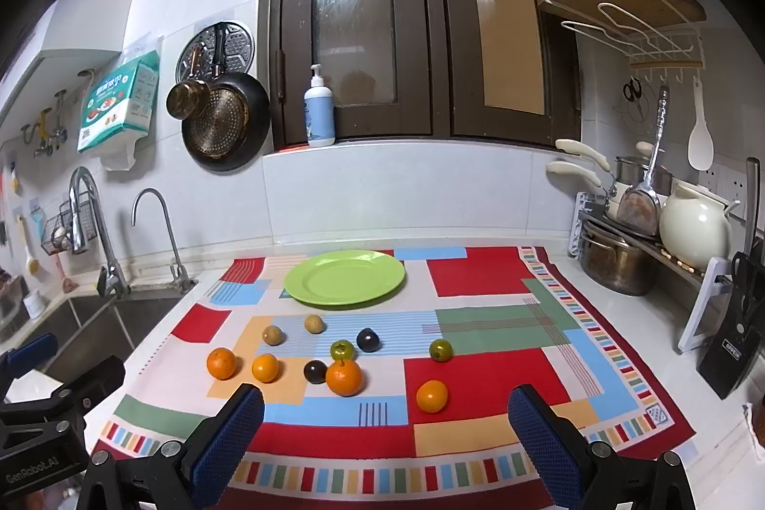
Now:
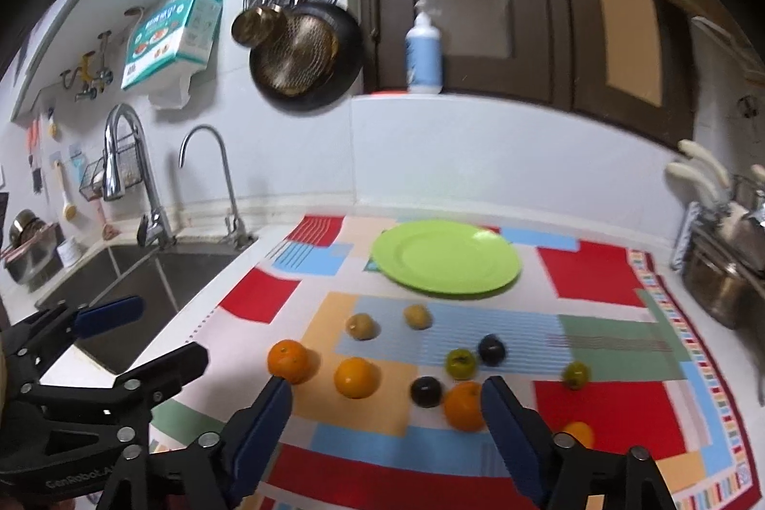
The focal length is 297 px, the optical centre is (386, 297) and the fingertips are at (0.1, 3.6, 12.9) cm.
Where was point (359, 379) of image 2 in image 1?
[267, 367]
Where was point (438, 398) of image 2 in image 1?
[324, 375]
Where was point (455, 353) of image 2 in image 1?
[336, 343]
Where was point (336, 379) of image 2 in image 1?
[252, 370]
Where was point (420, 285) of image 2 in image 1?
[320, 302]
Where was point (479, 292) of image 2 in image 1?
[363, 300]
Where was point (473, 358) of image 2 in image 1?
[352, 346]
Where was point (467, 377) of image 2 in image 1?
[345, 359]
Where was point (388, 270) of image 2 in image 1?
[296, 295]
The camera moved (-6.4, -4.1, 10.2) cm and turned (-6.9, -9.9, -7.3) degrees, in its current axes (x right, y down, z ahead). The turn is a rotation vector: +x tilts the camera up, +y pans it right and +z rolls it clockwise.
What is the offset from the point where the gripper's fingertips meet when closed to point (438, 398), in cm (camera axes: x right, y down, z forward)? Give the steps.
In image 1: (324, 375)
Lens distortion: too large to triangulate
Estimated depth ≈ 23.0 cm
Right of the camera ≈ 4.2 cm
Down from the camera ≈ 8.2 cm
From the fingertips = (right, down, depth) - fingertips = (4.2, 8.2, 23.0) - (0.1, 3.6, 12.9) = (4.1, 4.6, 10.1) cm
Would the fingertips close on that exact spot? no
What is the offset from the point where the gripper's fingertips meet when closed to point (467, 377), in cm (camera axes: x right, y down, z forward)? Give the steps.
In image 1: (345, 359)
Lens distortion: too large to triangulate
Estimated depth ≈ 24.9 cm
Right of the camera ≈ 7.2 cm
Down from the camera ≈ 7.1 cm
From the fingertips = (right, down, depth) - fingertips = (7.2, 7.1, 24.9) - (0.1, 3.6, 12.9) = (7.1, 3.5, 12.0) cm
Would the fingertips close on that exact spot? no
